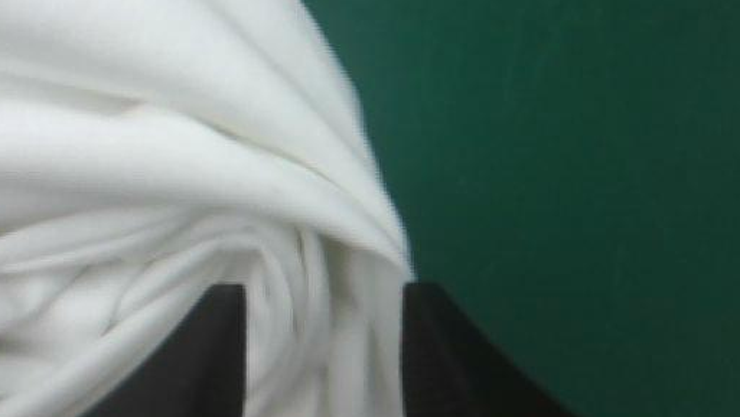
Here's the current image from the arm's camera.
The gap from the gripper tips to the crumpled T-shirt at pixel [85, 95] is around two inches.
